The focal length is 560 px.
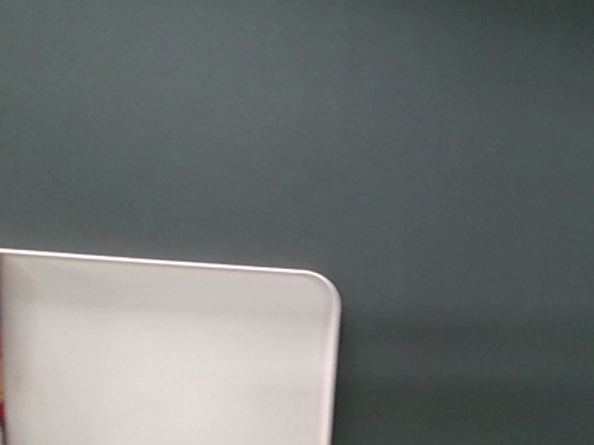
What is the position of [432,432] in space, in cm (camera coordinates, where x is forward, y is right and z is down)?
(54.1, 13.7, 21.3)

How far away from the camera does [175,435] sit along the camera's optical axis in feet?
1.796

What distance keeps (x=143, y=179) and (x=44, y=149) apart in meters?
0.091

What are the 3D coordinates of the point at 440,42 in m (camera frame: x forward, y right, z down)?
(0.513, 0.131, -0.163)

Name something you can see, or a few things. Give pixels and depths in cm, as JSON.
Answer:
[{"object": "tray", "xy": [161, 383], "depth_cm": 54.6}]

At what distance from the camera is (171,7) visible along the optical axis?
0.528 m

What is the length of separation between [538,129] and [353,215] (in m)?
0.192

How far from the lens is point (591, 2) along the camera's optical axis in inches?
19.82

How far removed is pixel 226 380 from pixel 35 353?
0.179 m

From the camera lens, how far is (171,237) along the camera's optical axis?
0.541 meters

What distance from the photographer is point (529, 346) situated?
0.530 metres

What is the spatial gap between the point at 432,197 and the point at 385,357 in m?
0.163

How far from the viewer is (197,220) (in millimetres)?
538

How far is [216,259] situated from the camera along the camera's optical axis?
1.770 ft

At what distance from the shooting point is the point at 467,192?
20.52 inches
